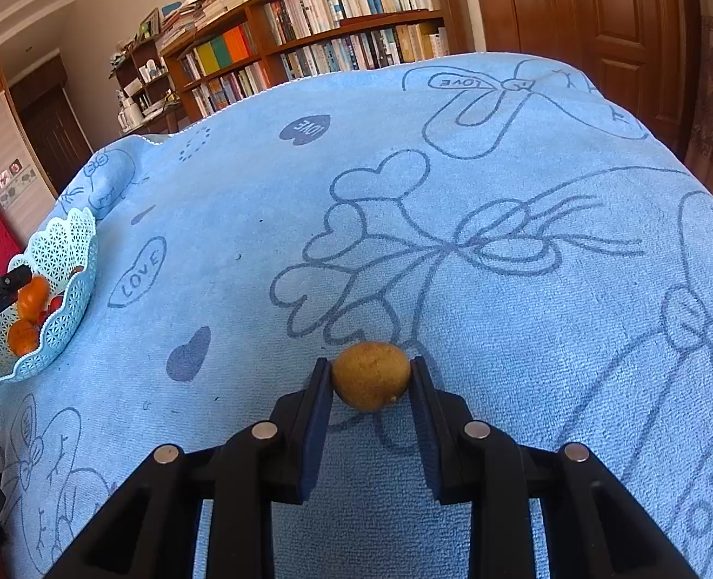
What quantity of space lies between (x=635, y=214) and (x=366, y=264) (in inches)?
6.96

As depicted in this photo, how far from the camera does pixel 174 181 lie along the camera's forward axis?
36.8 centimetres

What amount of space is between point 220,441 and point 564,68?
0.52 meters

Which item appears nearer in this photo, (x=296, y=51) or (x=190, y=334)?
(x=190, y=334)

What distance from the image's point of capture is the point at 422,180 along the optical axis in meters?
0.22

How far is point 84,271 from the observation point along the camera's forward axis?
0.691 feet

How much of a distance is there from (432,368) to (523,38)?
126.7cm

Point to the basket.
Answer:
(71,250)

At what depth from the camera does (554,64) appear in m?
0.31

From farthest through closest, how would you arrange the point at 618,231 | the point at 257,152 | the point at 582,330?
the point at 257,152 > the point at 618,231 > the point at 582,330

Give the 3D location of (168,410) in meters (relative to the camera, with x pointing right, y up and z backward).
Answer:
(-0.103, -0.066, -0.153)

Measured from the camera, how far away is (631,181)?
6.70 inches

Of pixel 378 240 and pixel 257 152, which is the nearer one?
pixel 378 240

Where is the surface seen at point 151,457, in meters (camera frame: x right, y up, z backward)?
(-0.051, -0.042, -0.063)

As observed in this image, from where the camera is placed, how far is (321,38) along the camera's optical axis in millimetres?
1035

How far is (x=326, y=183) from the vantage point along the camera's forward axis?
0.818ft

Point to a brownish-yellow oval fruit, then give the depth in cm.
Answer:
(371, 383), 11.2 cm

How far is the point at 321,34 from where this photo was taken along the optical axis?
0.99 m

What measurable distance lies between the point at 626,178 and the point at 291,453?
0.866 ft
